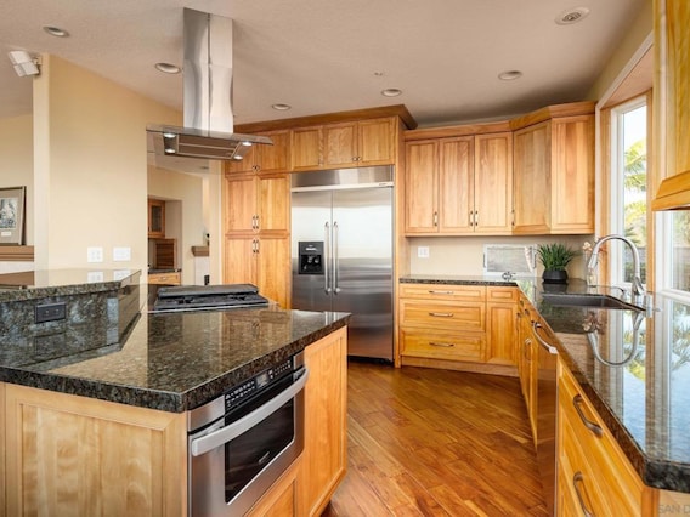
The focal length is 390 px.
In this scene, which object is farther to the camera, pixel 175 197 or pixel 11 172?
pixel 175 197

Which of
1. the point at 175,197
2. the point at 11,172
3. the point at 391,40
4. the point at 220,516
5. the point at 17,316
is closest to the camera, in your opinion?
the point at 220,516

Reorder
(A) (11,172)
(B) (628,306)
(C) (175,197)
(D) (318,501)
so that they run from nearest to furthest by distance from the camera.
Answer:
(D) (318,501) < (B) (628,306) < (A) (11,172) < (C) (175,197)

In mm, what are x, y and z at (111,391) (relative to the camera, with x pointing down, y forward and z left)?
(309, 933, 541)

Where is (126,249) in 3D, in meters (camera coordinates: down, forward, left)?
(-0.08, 3.51, 1.90)

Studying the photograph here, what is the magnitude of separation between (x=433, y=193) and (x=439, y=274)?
875mm

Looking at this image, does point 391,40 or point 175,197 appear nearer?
point 391,40

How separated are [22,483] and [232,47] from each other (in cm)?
255

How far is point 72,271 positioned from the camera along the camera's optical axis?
2.14 metres

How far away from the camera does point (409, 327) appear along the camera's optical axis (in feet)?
12.4

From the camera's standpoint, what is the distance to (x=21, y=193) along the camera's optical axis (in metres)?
4.34

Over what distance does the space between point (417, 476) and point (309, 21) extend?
266cm

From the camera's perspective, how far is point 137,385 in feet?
3.02

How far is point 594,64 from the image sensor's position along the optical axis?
9.46 feet

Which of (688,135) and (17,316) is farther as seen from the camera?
(17,316)

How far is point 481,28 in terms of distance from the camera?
8.01 feet

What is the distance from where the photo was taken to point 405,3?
2.20 meters

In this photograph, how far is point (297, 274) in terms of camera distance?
4.18 m

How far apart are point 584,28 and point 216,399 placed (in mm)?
2921

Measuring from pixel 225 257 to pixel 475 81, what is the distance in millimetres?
3126

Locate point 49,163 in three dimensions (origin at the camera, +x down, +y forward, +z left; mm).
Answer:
(-691, 2930, 2138)

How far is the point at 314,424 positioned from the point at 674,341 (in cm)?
125

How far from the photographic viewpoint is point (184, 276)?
649 cm
